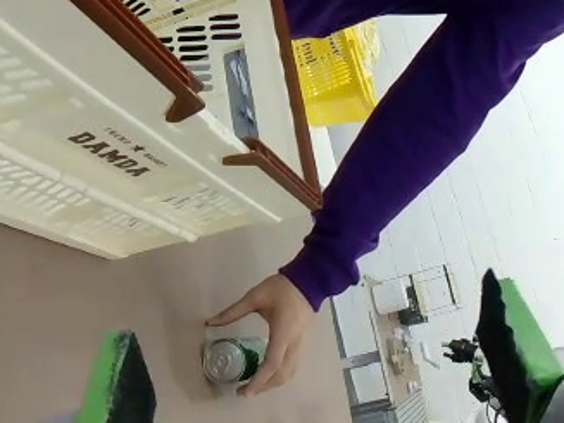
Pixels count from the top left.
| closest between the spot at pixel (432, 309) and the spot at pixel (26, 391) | The spot at pixel (26, 391). |
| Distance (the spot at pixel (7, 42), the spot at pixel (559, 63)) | 456.5 centimetres. |
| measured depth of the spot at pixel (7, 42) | 23.2 centimetres. |
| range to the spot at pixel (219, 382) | 70.1 centimetres. |
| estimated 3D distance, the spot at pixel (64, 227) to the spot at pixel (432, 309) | 300.8 centimetres. |
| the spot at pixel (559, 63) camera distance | 414.4 centimetres. |
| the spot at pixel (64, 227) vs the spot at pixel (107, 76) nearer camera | The spot at pixel (107, 76). |
